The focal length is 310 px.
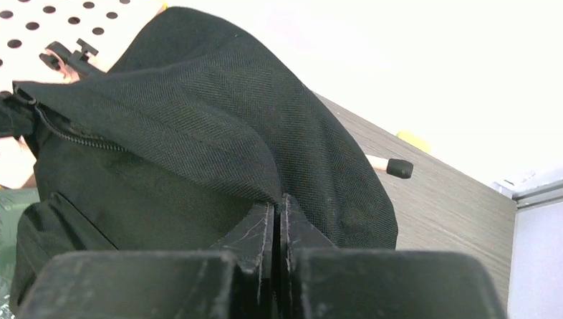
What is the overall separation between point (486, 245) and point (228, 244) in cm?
68.7

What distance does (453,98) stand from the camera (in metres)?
0.554

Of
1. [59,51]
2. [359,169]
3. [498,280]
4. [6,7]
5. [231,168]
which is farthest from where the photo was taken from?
[498,280]

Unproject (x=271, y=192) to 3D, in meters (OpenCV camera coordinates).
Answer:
(-0.005, 0.015, 0.137)

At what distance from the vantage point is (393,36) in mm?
505

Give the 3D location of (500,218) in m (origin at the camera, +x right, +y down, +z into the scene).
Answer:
(0.459, 0.125, 0.638)

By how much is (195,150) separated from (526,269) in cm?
71.0

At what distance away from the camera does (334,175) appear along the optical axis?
0.570 ft

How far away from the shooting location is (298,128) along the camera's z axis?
169 millimetres

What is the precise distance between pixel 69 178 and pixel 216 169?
0.189m

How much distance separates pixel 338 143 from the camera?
17.7 centimetres

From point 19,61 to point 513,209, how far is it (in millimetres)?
962

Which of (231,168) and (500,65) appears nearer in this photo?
(231,168)

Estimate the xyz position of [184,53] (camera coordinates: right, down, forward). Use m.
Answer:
(-0.062, -0.068, 0.200)

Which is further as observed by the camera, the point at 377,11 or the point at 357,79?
the point at 357,79

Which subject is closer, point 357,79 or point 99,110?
point 99,110

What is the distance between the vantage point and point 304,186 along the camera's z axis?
161 mm

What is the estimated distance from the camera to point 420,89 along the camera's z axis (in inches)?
22.38

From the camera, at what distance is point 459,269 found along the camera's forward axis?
1.29 inches

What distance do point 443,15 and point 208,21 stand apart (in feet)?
1.284

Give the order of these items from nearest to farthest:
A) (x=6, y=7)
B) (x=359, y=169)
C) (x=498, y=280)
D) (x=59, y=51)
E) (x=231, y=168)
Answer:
(x=231, y=168), (x=359, y=169), (x=59, y=51), (x=6, y=7), (x=498, y=280)

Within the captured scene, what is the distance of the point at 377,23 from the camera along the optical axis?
49.9 cm

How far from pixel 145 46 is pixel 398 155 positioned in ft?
1.782
